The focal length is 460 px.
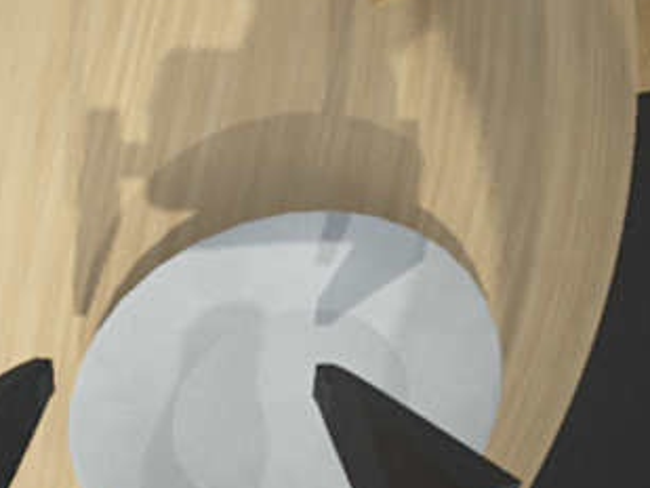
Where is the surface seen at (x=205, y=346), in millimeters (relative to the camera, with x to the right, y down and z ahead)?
(-48, 43, 182)

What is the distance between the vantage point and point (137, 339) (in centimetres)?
16.2

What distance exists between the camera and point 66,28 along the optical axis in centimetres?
15.0

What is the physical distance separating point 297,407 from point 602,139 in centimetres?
22.8

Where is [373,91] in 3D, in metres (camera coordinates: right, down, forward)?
(0.023, -0.065, 0.194)

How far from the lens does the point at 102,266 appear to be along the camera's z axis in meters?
0.170

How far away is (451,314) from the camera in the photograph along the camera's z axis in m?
0.202

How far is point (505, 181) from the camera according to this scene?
0.221 meters

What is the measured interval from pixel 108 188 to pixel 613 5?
0.322m

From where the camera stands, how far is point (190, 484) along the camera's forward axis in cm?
19.2

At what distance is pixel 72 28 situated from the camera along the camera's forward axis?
5.95 inches

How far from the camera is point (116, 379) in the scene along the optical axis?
6.39 inches
